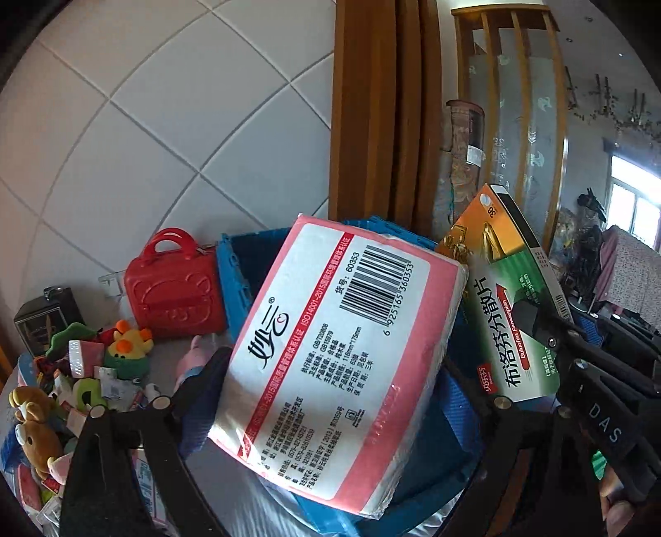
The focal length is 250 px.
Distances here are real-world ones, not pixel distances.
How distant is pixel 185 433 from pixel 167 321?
0.64 m

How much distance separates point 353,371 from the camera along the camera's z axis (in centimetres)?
8.3

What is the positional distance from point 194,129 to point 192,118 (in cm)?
3.6

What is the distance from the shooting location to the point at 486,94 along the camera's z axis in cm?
94.1

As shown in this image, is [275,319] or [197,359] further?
[197,359]

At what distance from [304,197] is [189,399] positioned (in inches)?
33.95

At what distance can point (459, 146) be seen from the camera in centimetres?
97.1

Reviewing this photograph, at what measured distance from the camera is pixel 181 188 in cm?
63.0

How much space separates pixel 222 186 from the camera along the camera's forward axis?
2.292ft

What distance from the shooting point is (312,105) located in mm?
721

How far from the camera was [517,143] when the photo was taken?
0.93m

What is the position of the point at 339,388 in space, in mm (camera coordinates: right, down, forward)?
(3, 37, 81)

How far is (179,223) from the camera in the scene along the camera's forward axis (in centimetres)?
67.1

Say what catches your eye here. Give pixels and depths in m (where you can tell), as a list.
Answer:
- red toy suitcase [176,285]: 0.549 m
- dark tin [46,318]
- blue crate [236,269]: 0.358 m

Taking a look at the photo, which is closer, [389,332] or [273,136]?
[389,332]

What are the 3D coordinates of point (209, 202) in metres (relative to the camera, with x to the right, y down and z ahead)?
(-0.371, -0.238, 0.699)

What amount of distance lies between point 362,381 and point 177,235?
69.2 cm

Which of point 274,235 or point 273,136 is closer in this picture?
point 274,235
